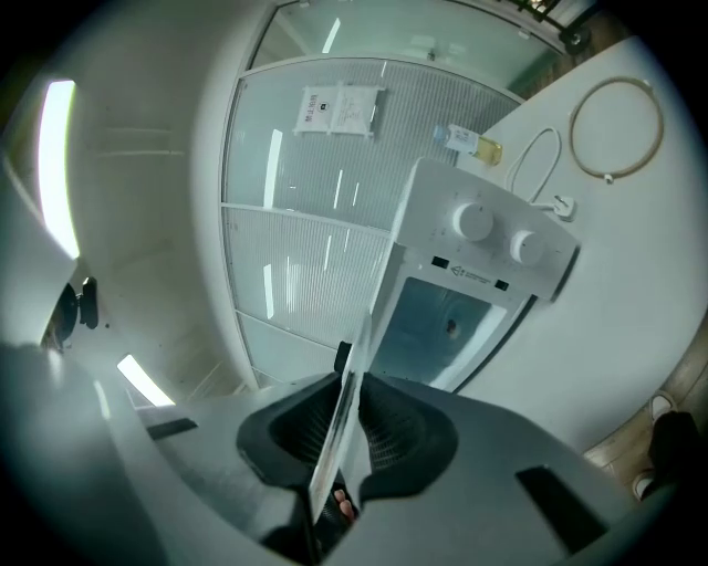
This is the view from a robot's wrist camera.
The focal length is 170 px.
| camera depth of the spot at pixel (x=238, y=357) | 6.5 ft. |
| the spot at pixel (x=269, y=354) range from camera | 5.7 ft. |
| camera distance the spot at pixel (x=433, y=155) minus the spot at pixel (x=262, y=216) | -1.2 ft. |
